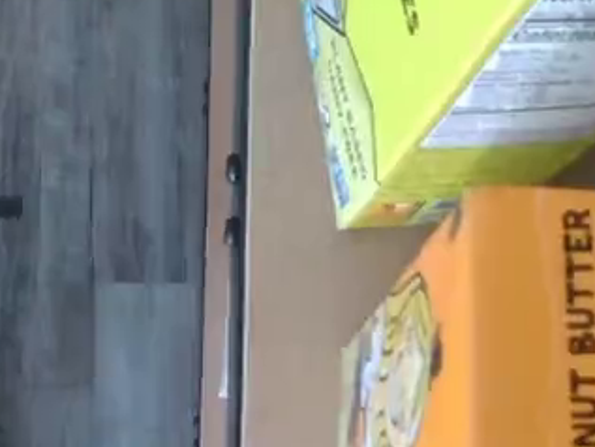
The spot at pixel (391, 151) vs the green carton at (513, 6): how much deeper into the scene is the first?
7.1cm.
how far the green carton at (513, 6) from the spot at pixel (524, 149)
7.5cm.
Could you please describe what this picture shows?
A yellow-green box and an orange box with printed packaging sit on a brown surface, with a grey wood-look floor visible beyond its edge.
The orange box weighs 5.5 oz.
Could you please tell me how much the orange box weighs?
5.5 oz
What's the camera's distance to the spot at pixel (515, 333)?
16.4cm.
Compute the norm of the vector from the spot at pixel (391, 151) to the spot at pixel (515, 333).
10.5cm.
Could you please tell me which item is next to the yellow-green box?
The orange box
